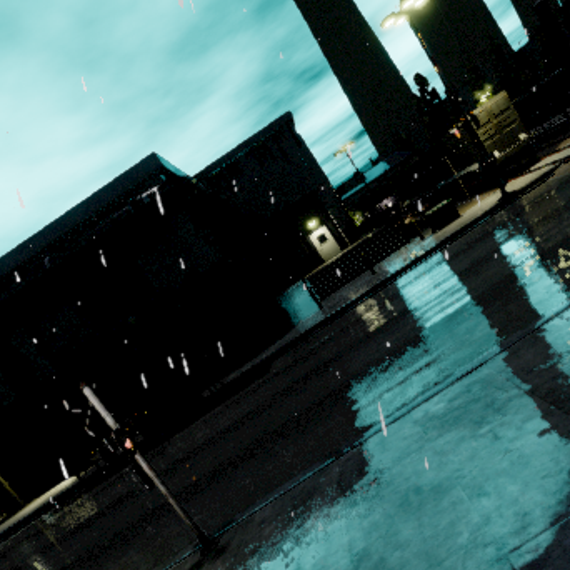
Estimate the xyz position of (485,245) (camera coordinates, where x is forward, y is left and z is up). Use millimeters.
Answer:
(17052, -6610, 1244)

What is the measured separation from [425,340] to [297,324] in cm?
1719

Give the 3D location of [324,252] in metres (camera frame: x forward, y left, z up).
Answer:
(41.40, -3.22, 2.35)

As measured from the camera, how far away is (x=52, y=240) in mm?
27134

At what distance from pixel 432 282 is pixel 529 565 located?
14.1 m

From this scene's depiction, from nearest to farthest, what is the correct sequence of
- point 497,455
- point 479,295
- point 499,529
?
point 499,529 < point 497,455 < point 479,295

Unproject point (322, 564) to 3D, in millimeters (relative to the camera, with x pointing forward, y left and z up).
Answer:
(5114, -390, -2835)

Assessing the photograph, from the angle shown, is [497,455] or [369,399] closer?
[497,455]

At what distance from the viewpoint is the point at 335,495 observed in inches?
251

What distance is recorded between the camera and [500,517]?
405 cm

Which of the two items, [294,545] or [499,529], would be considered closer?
[499,529]

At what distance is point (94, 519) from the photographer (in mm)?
15820

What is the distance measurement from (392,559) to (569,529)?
1621 millimetres

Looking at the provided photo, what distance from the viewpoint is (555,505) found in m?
3.77

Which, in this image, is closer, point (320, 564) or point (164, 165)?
point (320, 564)

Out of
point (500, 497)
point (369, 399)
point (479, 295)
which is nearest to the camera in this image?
point (500, 497)

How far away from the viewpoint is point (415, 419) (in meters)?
7.00

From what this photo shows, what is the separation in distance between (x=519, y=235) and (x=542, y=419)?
37.6 feet

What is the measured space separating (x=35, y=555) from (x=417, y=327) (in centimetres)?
1342

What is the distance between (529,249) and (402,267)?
9.82m

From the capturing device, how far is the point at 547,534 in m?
3.56

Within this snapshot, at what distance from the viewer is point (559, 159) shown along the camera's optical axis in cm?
2264

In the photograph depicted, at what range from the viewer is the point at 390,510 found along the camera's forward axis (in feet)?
17.1
